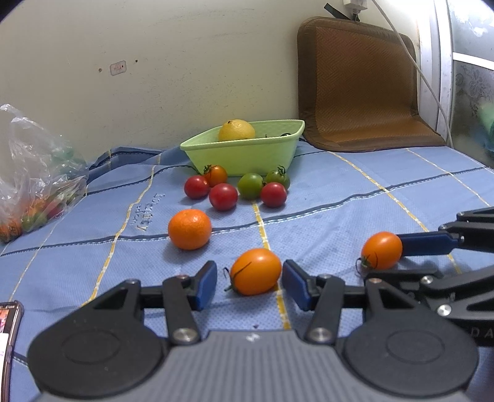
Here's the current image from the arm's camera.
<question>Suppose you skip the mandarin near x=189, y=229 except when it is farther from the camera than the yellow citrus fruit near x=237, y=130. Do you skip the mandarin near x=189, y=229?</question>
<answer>yes</answer>
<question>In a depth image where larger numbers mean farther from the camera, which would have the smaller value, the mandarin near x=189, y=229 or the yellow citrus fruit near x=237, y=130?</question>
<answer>the mandarin</answer>
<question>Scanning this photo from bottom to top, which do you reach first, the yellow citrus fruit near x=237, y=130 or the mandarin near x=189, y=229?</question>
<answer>the mandarin</answer>
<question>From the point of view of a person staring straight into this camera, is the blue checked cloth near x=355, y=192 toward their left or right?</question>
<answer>left</answer>
